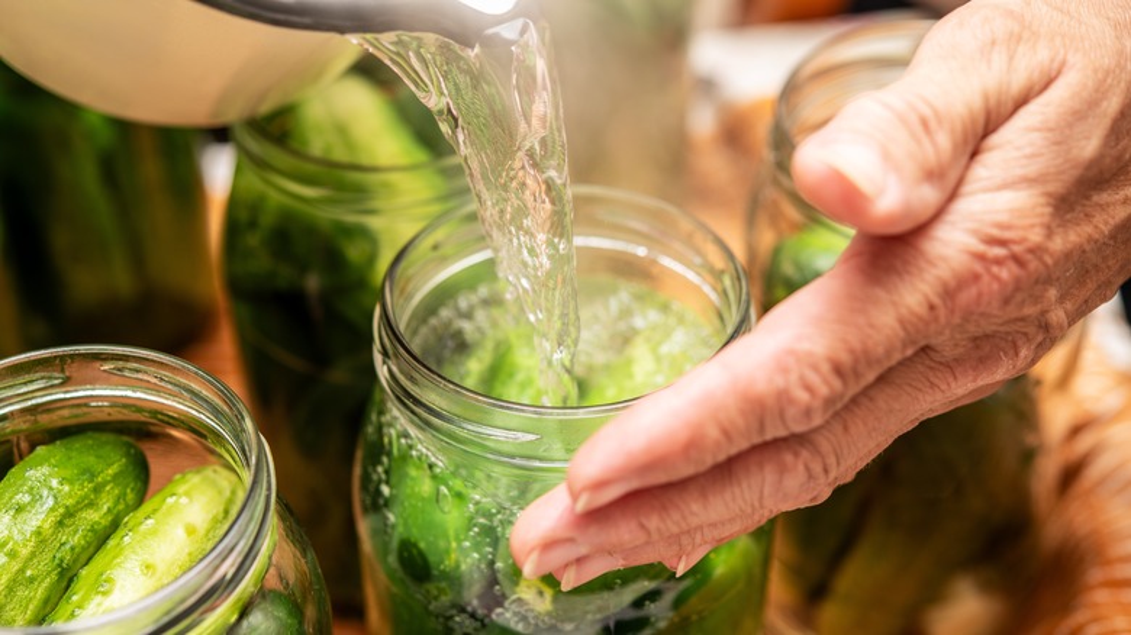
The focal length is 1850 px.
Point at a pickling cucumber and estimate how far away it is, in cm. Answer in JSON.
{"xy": [155, 542], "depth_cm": 37.3}
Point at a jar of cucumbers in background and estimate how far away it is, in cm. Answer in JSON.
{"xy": [324, 280], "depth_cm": 49.9}
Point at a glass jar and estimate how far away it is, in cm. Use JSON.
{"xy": [931, 469], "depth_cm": 49.3}
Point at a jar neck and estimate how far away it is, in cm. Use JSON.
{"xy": [595, 231], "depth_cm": 47.1}
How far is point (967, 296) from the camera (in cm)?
34.9
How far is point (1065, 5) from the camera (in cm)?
38.0
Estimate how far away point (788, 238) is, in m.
0.507
